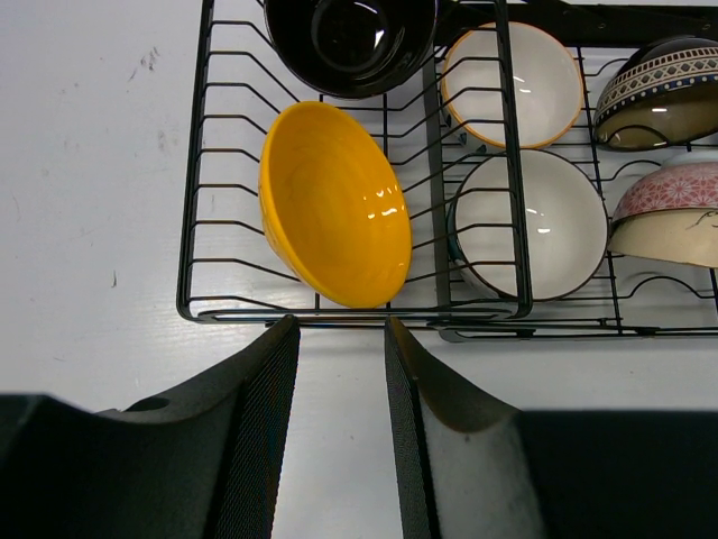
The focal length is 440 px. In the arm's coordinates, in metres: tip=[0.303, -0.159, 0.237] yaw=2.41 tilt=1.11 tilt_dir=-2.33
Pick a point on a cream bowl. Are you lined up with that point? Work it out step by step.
Cream bowl: at (546, 78)
Going straight down, the gripper lands at: (333, 354)
Error right in the picture: about 0.168 m
Error up in the picture: about 0.222 m
Picture right, in the arm's axes = (cos(yaw), sin(yaw)) = (cos(2.41), sin(2.41)) = (-0.744, 0.668)
Picture up, in the arm's axes = (-sin(yaw), cos(yaw)) = (-0.668, -0.744)
Move = error right * picture right + error up * picture up = 0.168 * (-0.744, 0.668) + 0.222 * (-0.668, -0.744) = (-0.273, -0.053) m
Target = tip + move = (0.303, -0.159) + (-0.273, -0.053) = (0.030, -0.212) m
Length of the move = sqrt((-0.273)^2 + (-0.053)^2) = 0.278 m
Lined up (within 0.02 m)? 0.278 >= 0.02, so no
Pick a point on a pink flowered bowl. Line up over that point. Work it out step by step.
Pink flowered bowl: at (687, 185)
Going straight down, the gripper lands at: (333, 354)
Error right in the picture: about 0.241 m
Error up in the picture: about 0.114 m
Picture right, in the arm's axes = (cos(yaw), sin(yaw)) = (cos(2.41), sin(2.41)) = (-0.744, 0.668)
Picture up, in the arm's axes = (-sin(yaw), cos(yaw)) = (-0.668, -0.744)
Move = error right * picture right + error up * picture up = 0.241 * (-0.744, 0.668) + 0.114 * (-0.668, -0.744) = (-0.255, 0.076) m
Target = tip + move = (0.303, -0.159) + (-0.255, 0.076) = (0.048, -0.083) m
Length of the move = sqrt((-0.255)^2 + 0.076^2) = 0.266 m
Lined up before the move (within 0.02 m)? 0.266 >= 0.02, so no
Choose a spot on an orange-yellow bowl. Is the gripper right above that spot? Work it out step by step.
Orange-yellow bowl: at (334, 213)
Going straight down, the gripper lands at: (333, 354)
Error right in the picture: about -0.003 m
Error up in the picture: about 0.082 m
Picture right, in the arm's axes = (cos(yaw), sin(yaw)) = (cos(2.41), sin(2.41)) = (-0.744, 0.668)
Picture up, in the arm's axes = (-sin(yaw), cos(yaw)) = (-0.668, -0.744)
Move = error right * picture right + error up * picture up = -0.003 * (-0.744, 0.668) + 0.082 * (-0.668, -0.744) = (-0.053, -0.063) m
Target = tip + move = (0.303, -0.159) + (-0.053, -0.063) = (0.250, -0.222) m
Length of the move = sqrt((-0.053)^2 + (-0.063)^2) = 0.082 m
Lined up (within 0.02 m)? 0.082 >= 0.02, so no
